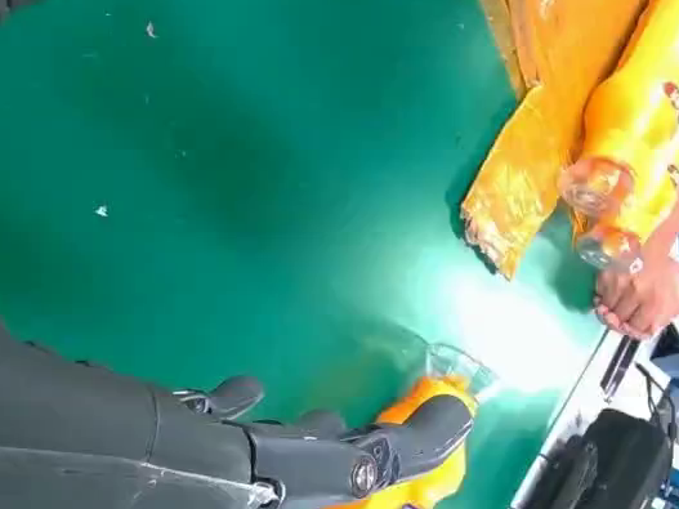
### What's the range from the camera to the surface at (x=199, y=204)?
26.6 centimetres from the camera.

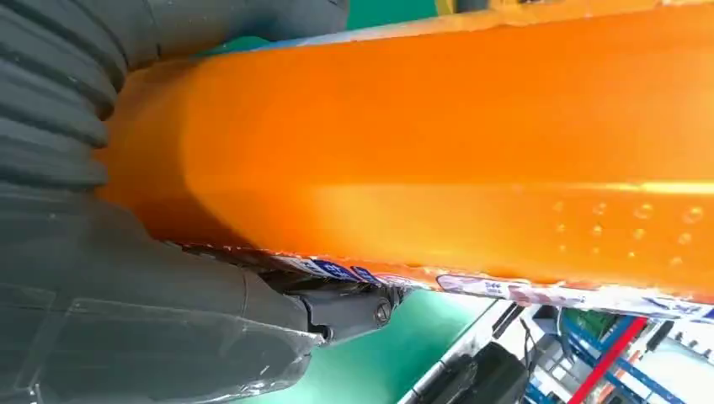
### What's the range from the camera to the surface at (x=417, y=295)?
55.2 centimetres from the camera.

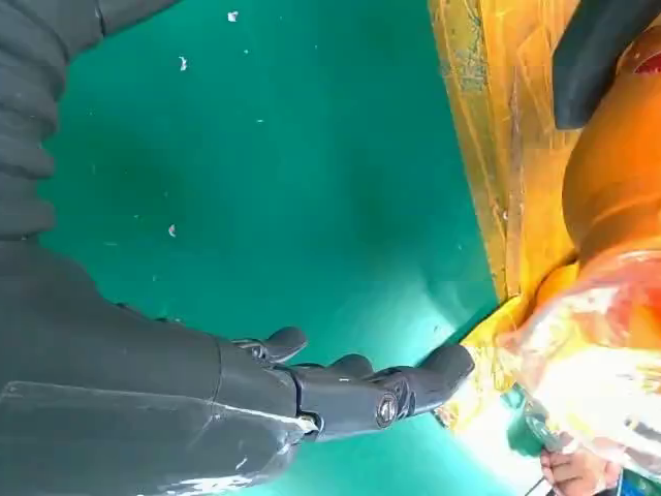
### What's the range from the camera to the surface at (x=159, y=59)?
19.1 centimetres from the camera.

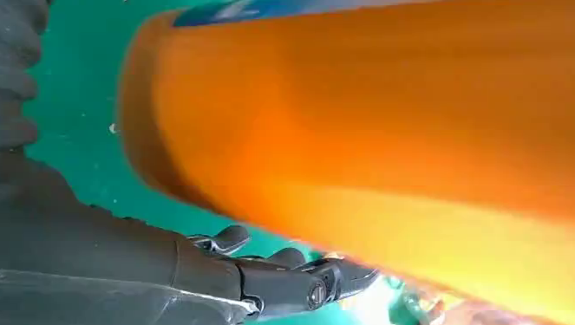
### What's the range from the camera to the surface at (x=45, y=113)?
20.8 centimetres from the camera.

